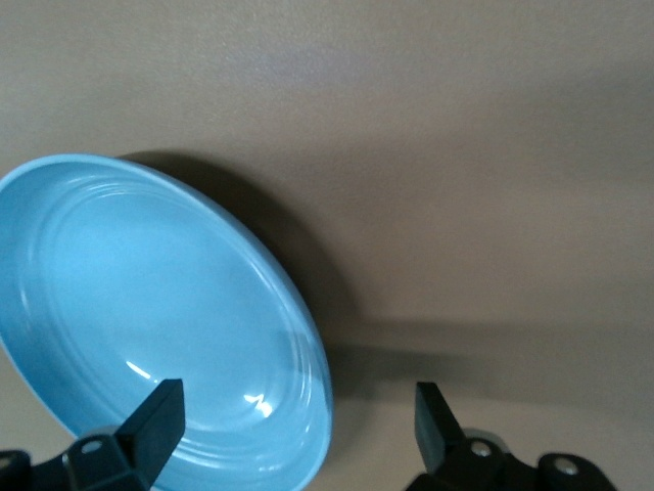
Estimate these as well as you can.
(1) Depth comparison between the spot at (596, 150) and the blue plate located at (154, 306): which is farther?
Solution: blue plate located at (154, 306)
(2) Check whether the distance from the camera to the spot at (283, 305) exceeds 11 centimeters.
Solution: Yep.
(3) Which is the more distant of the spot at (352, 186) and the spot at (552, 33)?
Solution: spot at (352, 186)
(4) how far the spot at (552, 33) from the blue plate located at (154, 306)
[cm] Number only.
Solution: 19.7
